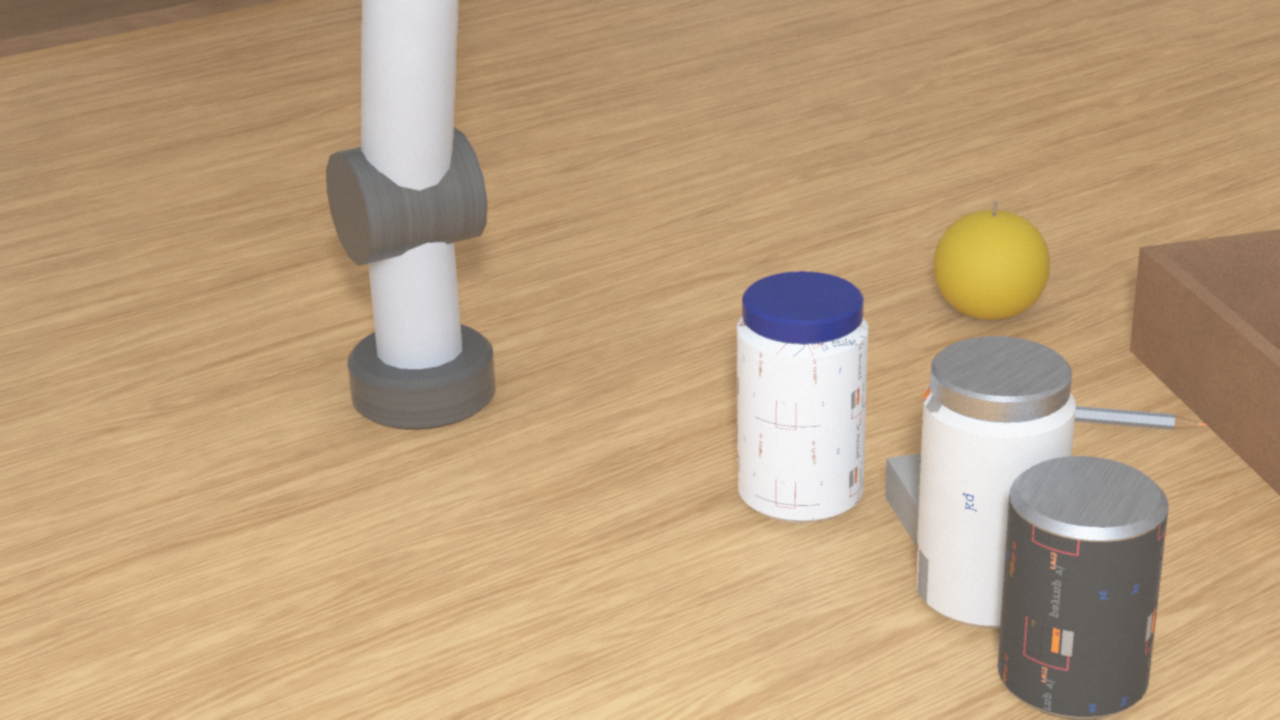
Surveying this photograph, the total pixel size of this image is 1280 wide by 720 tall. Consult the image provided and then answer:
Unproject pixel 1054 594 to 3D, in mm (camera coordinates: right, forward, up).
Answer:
(195, 916, -110)

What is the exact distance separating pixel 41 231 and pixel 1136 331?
32.87 inches

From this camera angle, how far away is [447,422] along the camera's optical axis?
122.2 cm

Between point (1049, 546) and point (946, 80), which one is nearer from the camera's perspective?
point (1049, 546)

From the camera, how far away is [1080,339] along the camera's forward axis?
4.297 ft

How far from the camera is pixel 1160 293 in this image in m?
1.239

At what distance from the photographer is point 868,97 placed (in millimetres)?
1745

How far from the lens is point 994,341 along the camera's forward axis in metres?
1.007

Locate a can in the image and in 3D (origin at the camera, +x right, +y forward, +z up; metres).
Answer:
(1081, 586), at (0.206, 0.909, -0.106)

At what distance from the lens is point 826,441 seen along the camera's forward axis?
1085 mm

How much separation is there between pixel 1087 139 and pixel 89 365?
0.835 meters

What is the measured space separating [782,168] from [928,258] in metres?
0.208

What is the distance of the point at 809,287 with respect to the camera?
1090mm

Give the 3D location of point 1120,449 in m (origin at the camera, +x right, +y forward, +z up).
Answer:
(0.290, 1.178, -0.054)

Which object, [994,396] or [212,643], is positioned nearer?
[994,396]

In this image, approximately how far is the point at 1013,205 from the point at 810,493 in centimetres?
50.1

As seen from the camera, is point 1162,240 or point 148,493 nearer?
point 148,493

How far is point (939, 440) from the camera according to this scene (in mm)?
980
